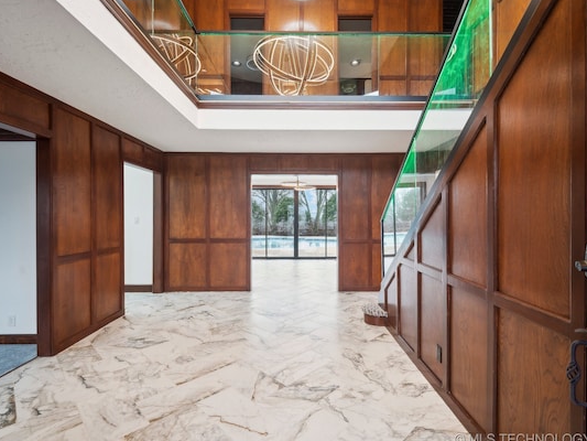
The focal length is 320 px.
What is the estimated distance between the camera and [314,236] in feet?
36.4

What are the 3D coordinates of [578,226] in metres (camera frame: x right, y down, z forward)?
(1.05, 0.02, 1.16)

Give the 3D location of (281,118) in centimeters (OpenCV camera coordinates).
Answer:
(-16, -142, 452)

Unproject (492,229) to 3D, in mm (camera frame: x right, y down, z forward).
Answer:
(1080, 50, 1725)

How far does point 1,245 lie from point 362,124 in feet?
15.2

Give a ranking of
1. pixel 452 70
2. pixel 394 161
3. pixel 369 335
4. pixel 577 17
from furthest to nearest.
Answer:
pixel 394 161
pixel 369 335
pixel 452 70
pixel 577 17

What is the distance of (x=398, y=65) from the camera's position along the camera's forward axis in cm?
482

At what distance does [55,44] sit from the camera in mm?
2274

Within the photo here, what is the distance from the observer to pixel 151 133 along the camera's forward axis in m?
4.81

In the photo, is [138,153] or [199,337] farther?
[138,153]

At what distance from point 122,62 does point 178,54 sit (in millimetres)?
1692

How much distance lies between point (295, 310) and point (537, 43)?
4.22 metres

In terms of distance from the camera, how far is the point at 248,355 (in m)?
3.31

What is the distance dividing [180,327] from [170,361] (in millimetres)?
996

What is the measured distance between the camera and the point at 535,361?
1.42 meters

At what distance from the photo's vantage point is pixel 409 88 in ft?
15.7

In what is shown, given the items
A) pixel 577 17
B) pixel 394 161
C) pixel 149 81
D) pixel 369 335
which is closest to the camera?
pixel 577 17

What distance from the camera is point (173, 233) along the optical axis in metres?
6.17

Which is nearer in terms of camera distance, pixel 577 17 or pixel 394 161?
pixel 577 17

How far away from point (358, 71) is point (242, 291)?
4.27 meters

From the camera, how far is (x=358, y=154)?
6157 millimetres

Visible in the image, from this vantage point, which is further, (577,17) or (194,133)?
(194,133)

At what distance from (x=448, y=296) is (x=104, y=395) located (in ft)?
9.07
